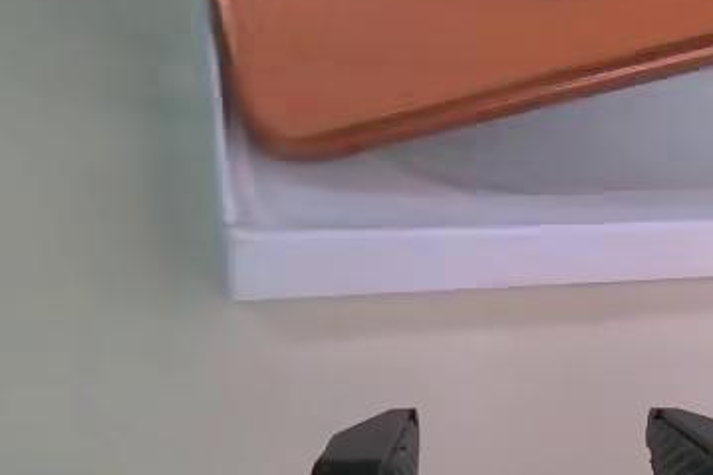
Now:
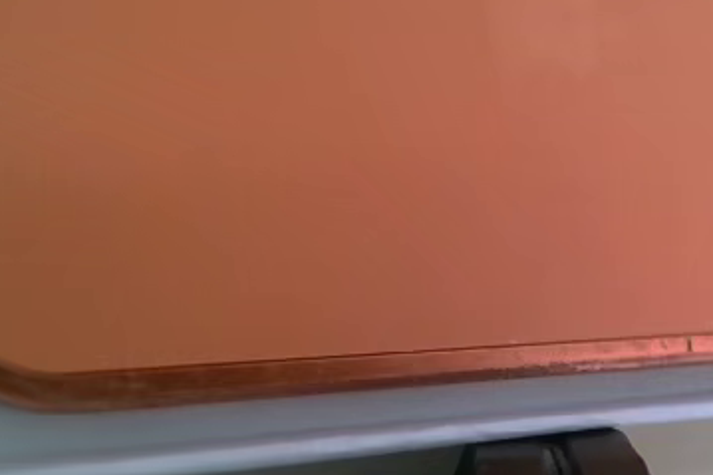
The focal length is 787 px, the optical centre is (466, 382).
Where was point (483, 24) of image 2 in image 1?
out of view
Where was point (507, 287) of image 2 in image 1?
out of view
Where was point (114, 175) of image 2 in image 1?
out of view
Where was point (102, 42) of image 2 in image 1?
out of view
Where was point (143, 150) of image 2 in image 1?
out of view
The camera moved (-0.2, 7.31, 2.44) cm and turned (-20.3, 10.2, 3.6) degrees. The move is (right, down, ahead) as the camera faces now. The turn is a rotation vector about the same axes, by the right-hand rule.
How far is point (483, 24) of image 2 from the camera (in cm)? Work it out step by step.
In image 1: out of view, so can't triangulate
Depth by eye ≈ 7.9 cm
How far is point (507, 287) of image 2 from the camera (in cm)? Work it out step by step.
In image 1: out of view, so can't triangulate
Depth by eye ≈ 8.2 cm
